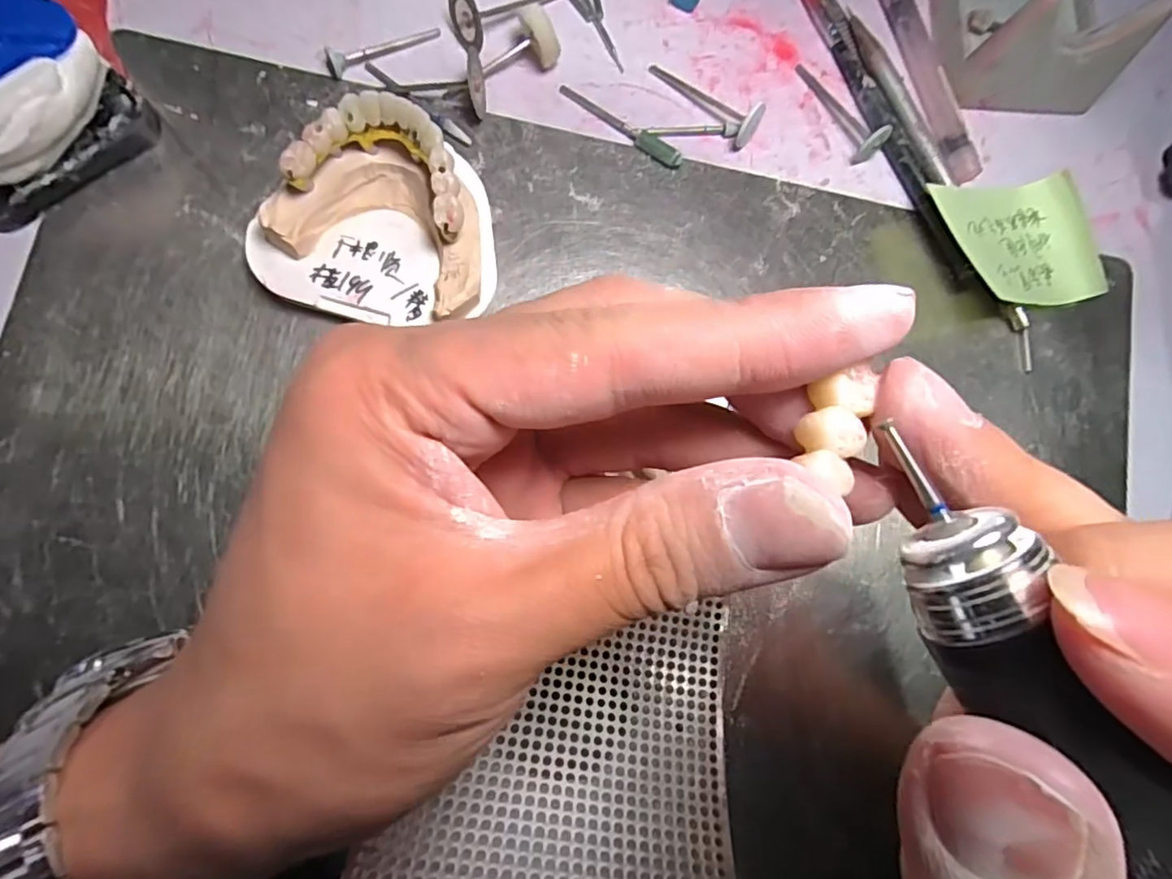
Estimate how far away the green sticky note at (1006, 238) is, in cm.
22.5
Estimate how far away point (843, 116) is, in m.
0.227
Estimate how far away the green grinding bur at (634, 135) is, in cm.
22.4
